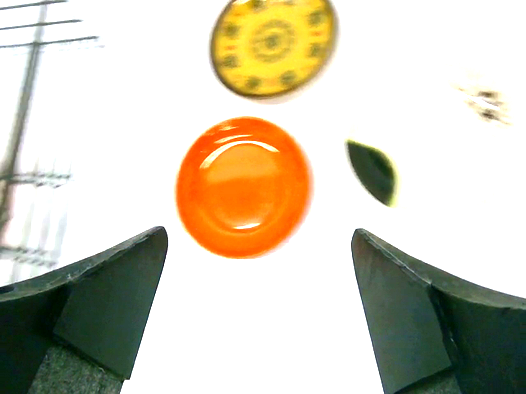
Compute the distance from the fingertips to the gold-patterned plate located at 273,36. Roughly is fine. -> 30 centimetres
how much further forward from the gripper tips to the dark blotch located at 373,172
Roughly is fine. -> 13 centimetres
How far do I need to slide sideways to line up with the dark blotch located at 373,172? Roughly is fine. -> 10 centimetres to the right
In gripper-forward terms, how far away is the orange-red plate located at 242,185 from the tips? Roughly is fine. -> 15 centimetres
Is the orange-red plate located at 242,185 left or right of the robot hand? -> Left
